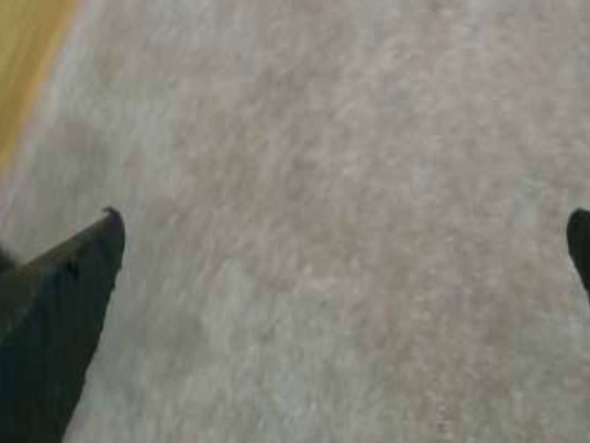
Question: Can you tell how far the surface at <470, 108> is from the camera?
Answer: 39 centimeters

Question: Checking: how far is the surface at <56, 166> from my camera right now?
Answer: 51 centimeters

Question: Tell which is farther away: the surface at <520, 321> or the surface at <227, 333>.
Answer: The surface at <227, 333>

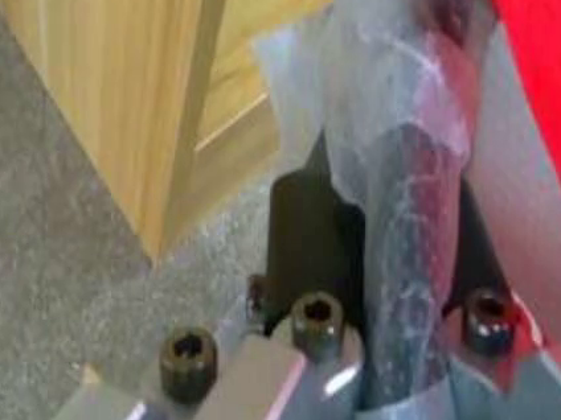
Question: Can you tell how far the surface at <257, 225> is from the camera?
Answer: 45 centimeters

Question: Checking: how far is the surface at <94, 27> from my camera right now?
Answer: 34 centimeters

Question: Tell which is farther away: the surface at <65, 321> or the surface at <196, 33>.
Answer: The surface at <65, 321>

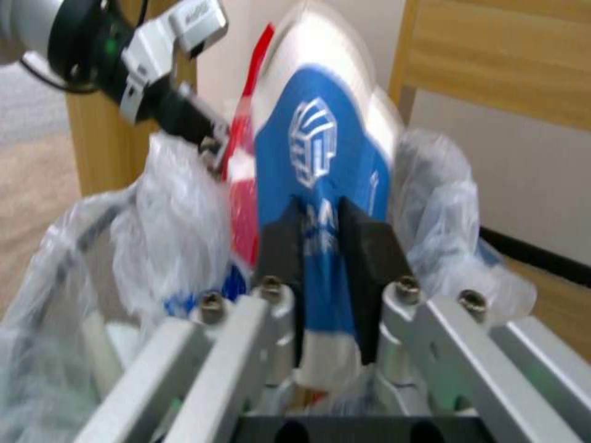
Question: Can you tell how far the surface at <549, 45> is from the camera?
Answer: 29 centimeters

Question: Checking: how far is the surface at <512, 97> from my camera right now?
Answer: 31 centimeters

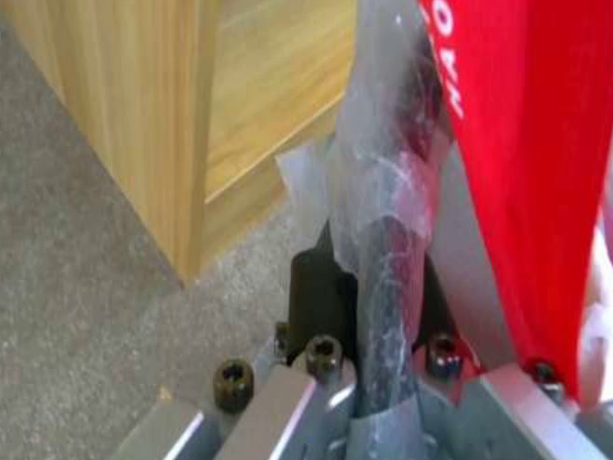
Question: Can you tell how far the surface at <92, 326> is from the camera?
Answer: 40 centimeters

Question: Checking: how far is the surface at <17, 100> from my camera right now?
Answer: 49 centimeters

